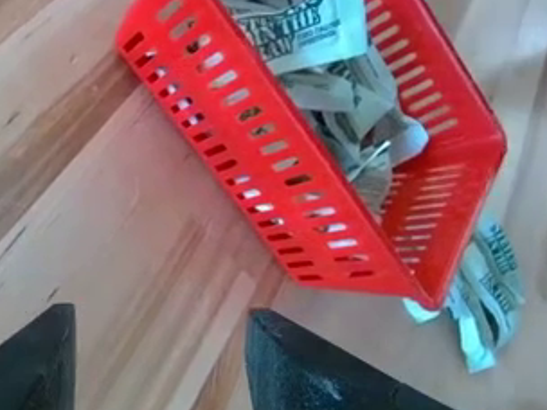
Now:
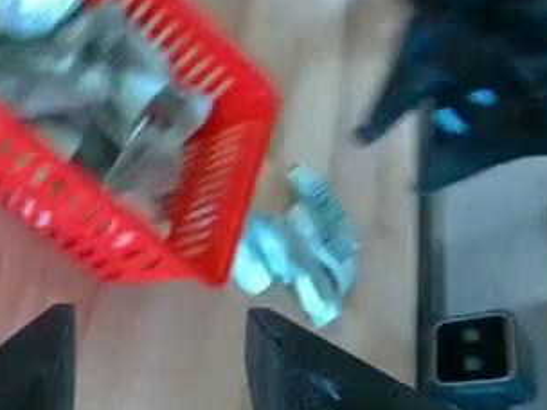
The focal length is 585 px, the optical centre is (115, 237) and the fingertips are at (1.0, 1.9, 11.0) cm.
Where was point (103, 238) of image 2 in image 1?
[318, 238]
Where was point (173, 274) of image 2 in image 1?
[388, 289]
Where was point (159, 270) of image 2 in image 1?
[371, 281]
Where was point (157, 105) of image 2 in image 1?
[380, 126]
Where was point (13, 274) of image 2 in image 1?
[212, 244]
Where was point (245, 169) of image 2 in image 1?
[463, 208]
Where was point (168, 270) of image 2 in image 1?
[383, 284]
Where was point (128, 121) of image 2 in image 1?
[358, 135]
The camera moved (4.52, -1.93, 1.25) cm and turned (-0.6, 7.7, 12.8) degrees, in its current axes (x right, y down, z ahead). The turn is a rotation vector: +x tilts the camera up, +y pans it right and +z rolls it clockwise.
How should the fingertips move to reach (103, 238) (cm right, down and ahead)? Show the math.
In image 1: (318, 238)
Lens distortion: small
With the camera's turn undone = (318, 238) rotated by (0.6, -7.7, -12.8) degrees = (229, 197)
Shift in x = 229 - 103 = 126 px
Pixels from centre = 229 - 115 = 114 px
Depth = (focal length * move right - pixels from centre * move ahead) / shift = (585 * 4.52 - 114 * 1.25) / 126 = (2644.2 - 142.5) / 126 = 2501.7 / 126 = 19.9 cm
Right of the camera = (x - centre x) * depth / focal length = (103 - 115) * 19.9 / 585 = -0.4 cm
Down from the camera = (y - centre y) * depth / focal length = (238 - 237) * 19.9 / 585 = 0.0 cm
Offset = (right, down, depth) - fingertips = (-0.4, 0.0, 19.9) - (1.0, 1.9, 11.0) = (-1.4, -1.9, 8.9) cm
Between the fingers? no
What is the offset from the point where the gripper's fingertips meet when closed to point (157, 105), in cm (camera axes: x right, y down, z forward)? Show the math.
In image 1: (380, 126)
Lens distortion: small
With the camera's turn undone = (380, 126) rotated by (0.6, -7.7, -12.8) degrees = (261, 80)
Shift in x = 261 - 157 = 104 px
Pixels from centre = 261 - 115 = 146 px
Depth = (focal length * move right - pixels from centre * move ahead) / shift = (585 * 4.52 - 146 * 1.25) / 104 = (2644.2 - 182.5) / 104 = 2461.7 / 104 = 23.7 cm
Right of the camera = (x - centre x) * depth / focal length = (157 - 115) * 23.7 / 585 = 1.7 cm
Down from the camera = (y - centre y) * depth / focal length = (105 - 237) * 23.7 / 585 = -5.3 cm
Offset = (right, down, depth) - fingertips = (1.7, -5.3, 23.7) - (1.0, 1.9, 11.0) = (0.7, -7.2, 12.7) cm
Between the fingers? no
